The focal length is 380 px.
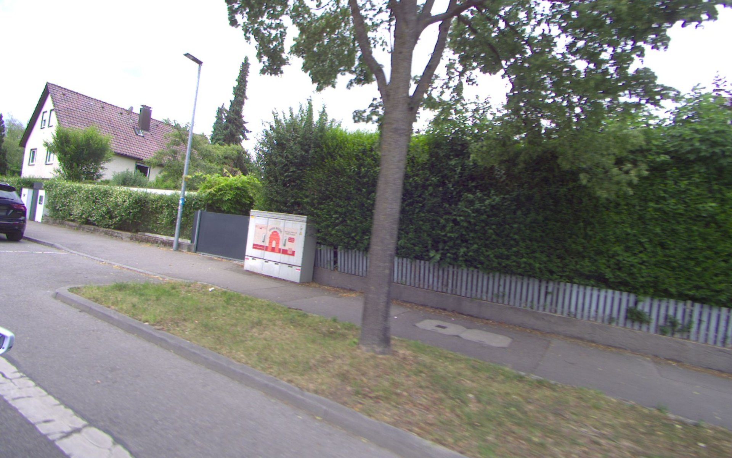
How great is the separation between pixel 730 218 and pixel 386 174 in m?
5.48

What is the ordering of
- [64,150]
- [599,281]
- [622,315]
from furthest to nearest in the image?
[64,150]
[599,281]
[622,315]

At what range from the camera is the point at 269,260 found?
9.81m

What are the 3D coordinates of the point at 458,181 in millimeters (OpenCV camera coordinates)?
(1901, -1156, 7903)

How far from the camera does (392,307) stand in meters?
7.72

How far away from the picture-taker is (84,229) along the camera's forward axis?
1519 cm

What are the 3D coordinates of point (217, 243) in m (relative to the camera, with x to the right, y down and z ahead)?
(-4.85, 0.12, 12.09)

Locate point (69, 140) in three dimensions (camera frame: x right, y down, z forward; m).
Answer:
(-17.24, -5.47, 21.74)

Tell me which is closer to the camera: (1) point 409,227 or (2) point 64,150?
(1) point 409,227

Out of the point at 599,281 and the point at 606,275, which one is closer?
the point at 606,275

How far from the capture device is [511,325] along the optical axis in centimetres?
727

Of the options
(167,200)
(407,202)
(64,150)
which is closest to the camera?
(407,202)

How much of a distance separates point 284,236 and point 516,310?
5.68m

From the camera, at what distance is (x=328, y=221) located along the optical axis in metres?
9.19

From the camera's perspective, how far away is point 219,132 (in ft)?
97.5

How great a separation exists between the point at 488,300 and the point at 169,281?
6.83 m

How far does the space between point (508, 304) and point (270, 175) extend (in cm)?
676

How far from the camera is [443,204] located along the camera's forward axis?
8.02 metres

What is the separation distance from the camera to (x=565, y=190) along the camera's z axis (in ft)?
22.0

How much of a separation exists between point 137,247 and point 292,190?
635 cm

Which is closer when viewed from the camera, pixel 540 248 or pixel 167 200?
pixel 540 248

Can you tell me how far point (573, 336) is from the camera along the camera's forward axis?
6.76 meters

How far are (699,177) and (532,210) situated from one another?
2438mm
